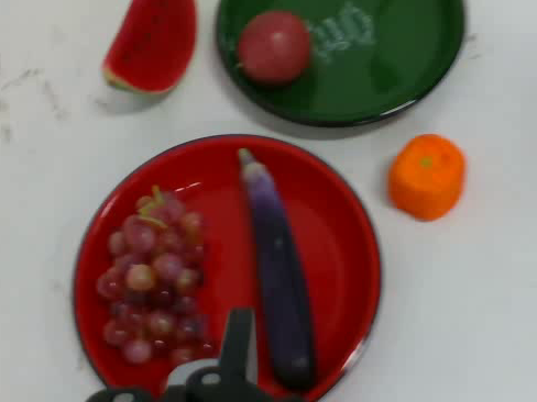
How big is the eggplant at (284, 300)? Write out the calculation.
Physical size: about 18.1 cm
Edge pixels: (263, 166), (299, 390)
Size in the image = sqrt((299 - 263)^2 + (390 - 166)^2) = 227 px
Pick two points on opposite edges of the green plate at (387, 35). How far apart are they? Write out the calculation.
Physical size: about 20.4 cm
Edge pixels: (220, 53), (457, 53)
Size in the image = 457 - 220 = 237 px
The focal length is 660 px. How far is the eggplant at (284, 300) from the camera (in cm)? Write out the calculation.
Distance = focal length * physical size / size in the image = 660 * 18.1 / 227 = 52.6 cm
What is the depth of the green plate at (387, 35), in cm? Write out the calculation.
Distance = focal length * physical size / size in the image = 660 * 20.4 / 237 = 56.8 cm
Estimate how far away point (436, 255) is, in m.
0.534
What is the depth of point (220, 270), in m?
0.551
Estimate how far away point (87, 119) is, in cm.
62.5
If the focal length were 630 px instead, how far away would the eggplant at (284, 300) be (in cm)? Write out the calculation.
Distance = focal length * physical size / size in the image = 630 * 18.1 / 227 = 50.2 cm
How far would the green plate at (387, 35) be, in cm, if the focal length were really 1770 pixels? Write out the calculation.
Distance = focal length * physical size / size in the image = 1770 * 20.4 / 237 = 152.4 cm
